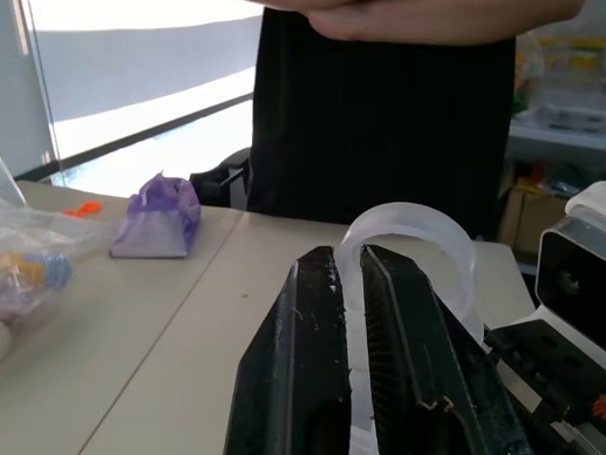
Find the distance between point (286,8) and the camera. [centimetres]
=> 52.8cm
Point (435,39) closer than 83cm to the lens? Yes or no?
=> Yes
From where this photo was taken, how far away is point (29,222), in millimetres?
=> 552mm
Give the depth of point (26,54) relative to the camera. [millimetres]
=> 940mm
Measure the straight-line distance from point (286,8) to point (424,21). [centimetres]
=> 15.9cm
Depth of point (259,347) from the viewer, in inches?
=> 2.8in
